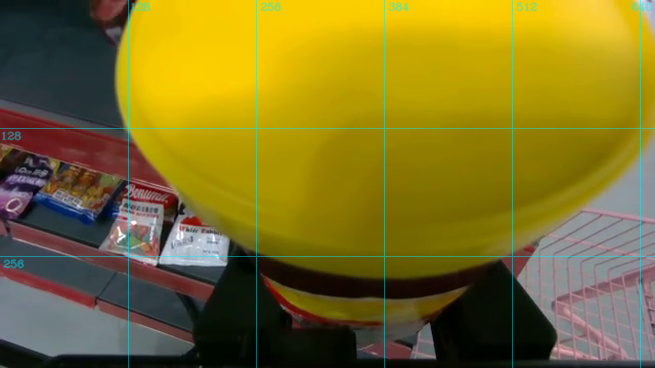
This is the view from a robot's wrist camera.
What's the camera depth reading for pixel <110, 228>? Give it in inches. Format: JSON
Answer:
{"result_in": 27.1}
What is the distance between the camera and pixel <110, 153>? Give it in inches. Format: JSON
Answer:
{"result_in": 11.6}
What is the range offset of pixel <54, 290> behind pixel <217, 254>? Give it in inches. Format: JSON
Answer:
{"result_in": 15.2}
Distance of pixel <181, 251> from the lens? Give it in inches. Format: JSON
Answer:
{"result_in": 25.6}
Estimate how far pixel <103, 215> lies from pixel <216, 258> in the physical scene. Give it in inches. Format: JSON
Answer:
{"result_in": 10.8}
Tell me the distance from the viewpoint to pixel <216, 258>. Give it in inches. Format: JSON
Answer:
{"result_in": 25.4}
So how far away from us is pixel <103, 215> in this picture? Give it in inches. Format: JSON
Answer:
{"result_in": 27.7}
